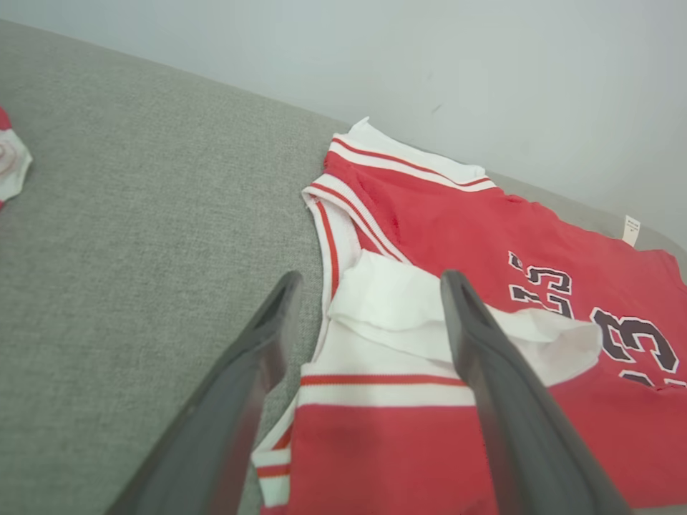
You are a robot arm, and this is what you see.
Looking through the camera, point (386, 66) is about 0.446 m away.
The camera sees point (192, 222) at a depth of 0.177 m.
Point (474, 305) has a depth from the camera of 0.088 m.
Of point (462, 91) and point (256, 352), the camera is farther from point (462, 91).
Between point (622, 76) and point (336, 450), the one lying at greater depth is point (622, 76).
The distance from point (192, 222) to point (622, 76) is 0.630 m.
